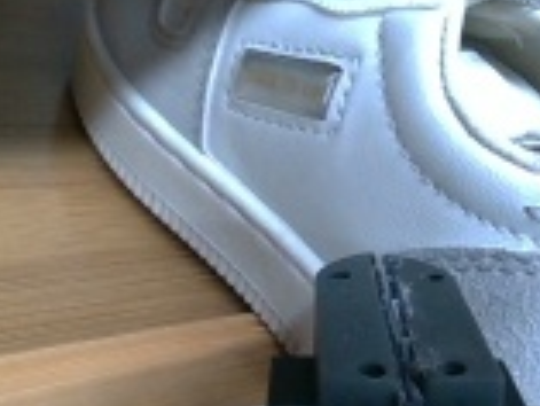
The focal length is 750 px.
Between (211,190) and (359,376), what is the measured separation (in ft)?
0.227

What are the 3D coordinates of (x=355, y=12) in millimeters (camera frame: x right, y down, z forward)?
(16, -34, 138)

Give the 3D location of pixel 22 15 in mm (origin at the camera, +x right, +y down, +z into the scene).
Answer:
(-63, -48, 203)

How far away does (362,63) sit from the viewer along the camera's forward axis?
135mm

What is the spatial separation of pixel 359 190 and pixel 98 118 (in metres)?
0.065

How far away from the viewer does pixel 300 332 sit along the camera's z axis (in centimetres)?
12.9

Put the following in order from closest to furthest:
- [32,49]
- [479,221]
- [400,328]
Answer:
[400,328] < [479,221] < [32,49]

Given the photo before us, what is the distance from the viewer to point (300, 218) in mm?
138

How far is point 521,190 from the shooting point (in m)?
0.122

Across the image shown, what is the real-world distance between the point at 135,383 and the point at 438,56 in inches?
3.00

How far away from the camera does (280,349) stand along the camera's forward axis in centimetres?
13.2

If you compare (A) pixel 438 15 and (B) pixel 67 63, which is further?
(B) pixel 67 63

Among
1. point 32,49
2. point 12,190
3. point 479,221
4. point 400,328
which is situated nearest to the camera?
point 400,328

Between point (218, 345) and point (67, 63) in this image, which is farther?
point (67, 63)

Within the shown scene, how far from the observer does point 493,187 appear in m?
0.123

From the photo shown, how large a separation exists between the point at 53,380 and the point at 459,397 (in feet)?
0.227

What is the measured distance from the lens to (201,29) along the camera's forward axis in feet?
0.502

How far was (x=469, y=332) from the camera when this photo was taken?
86 mm

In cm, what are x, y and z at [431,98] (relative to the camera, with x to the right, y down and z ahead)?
(2.8, -1.8, 12.7)

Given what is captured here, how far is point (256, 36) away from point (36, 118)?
0.058m

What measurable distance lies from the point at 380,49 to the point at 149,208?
0.059 metres

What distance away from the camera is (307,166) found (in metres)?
0.137
